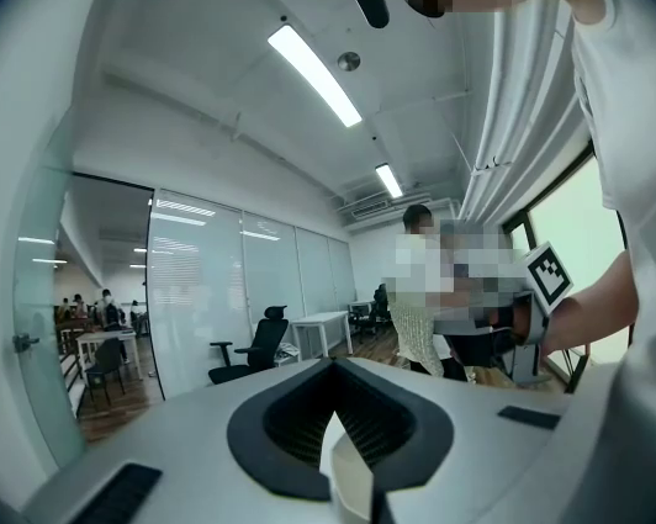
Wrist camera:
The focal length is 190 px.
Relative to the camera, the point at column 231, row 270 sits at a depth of 2.208 meters.
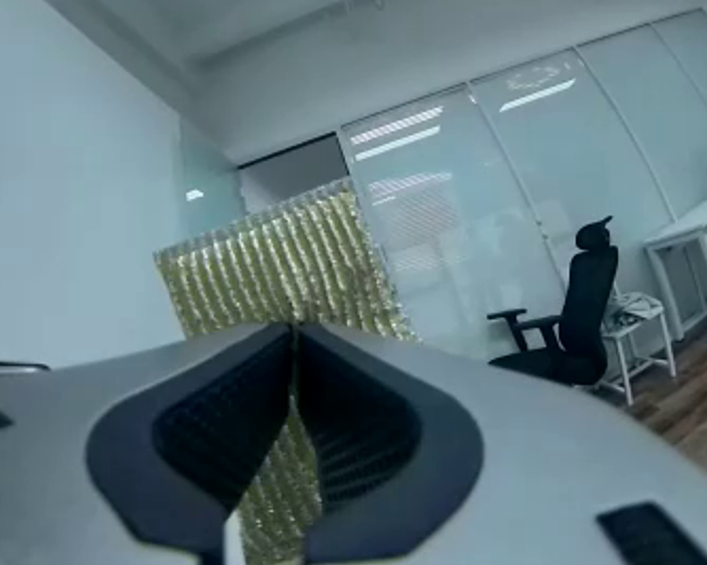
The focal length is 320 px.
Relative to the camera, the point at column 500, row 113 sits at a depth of 2.204 meters.
